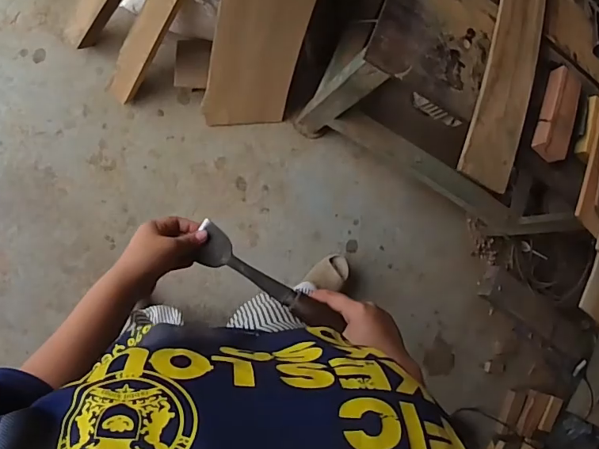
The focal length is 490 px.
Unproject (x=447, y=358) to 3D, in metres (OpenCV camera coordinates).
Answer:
(0.559, 0.483, 1.682)

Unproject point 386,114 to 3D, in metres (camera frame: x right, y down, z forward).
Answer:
(0.259, -0.305, 1.368)

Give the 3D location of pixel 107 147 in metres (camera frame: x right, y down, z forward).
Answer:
(-0.560, -0.225, 1.340)

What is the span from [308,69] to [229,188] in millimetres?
429

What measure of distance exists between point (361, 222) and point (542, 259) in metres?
0.75

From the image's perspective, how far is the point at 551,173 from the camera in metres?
0.85

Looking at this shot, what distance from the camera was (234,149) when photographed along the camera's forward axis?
1.49 meters

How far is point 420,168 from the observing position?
1437 mm

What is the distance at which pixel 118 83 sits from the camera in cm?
127.6

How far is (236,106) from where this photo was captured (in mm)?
1375

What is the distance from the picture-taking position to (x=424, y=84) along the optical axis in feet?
2.53

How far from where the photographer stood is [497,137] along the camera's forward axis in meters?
0.80

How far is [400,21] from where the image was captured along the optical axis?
30.28 inches

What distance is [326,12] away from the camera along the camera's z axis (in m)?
1.37

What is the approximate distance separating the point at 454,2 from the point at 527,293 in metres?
1.24
